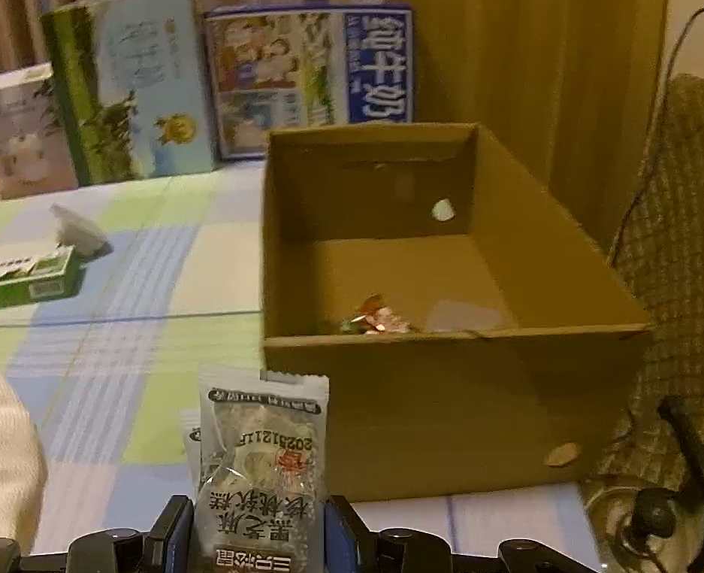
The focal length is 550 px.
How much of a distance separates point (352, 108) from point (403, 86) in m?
0.076

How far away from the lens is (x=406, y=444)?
0.302m

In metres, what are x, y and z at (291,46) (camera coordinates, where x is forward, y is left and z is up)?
(0.706, 0.069, 0.323)

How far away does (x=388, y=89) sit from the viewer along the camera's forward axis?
2.425 ft

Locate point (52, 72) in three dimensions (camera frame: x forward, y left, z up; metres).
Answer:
(0.639, 0.379, 0.302)

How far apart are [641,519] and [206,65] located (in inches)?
28.61

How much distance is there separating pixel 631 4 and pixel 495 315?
0.706 m

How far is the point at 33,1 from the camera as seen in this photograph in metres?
1.285

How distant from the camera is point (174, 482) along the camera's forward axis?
0.339m

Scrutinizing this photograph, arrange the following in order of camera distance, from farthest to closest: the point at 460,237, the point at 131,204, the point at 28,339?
1. the point at 131,204
2. the point at 460,237
3. the point at 28,339

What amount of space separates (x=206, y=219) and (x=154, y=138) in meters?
0.174

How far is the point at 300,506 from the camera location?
0.420 feet

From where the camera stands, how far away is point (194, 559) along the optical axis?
11.8 centimetres

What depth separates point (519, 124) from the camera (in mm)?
889

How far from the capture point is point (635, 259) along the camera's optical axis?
2.839 feet

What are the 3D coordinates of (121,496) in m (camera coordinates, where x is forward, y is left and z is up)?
(0.326, 0.149, -0.135)

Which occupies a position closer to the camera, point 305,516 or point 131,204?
point 305,516

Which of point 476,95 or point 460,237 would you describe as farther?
point 476,95

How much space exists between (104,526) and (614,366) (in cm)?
32.0

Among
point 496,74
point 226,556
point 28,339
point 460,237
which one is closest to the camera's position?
point 226,556

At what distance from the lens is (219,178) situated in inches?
29.18

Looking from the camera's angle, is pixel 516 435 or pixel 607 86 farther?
pixel 607 86

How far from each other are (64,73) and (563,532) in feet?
2.452
